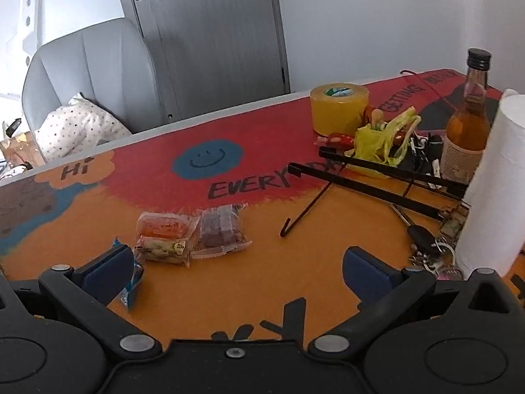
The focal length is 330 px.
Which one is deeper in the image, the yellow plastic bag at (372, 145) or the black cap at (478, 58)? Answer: the yellow plastic bag
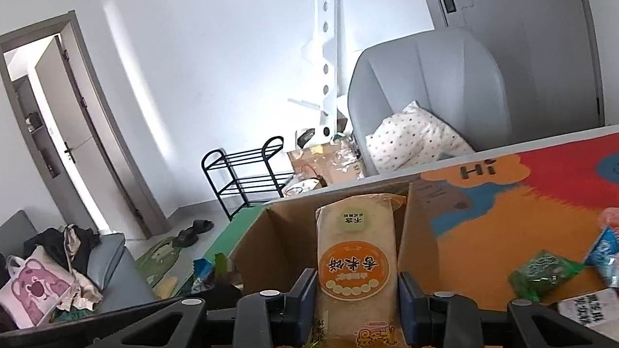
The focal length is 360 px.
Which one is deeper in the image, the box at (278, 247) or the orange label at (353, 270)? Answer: the box
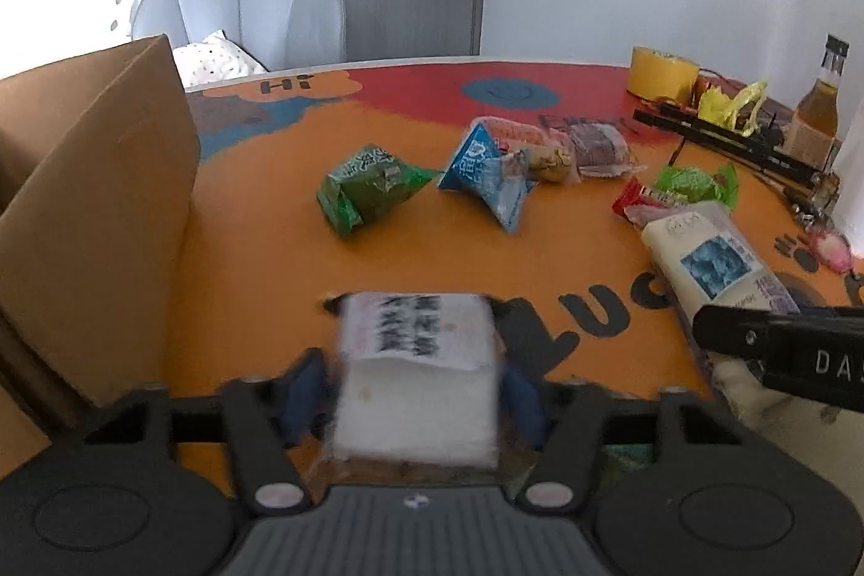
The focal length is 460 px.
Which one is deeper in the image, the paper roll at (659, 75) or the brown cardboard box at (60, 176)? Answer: the paper roll
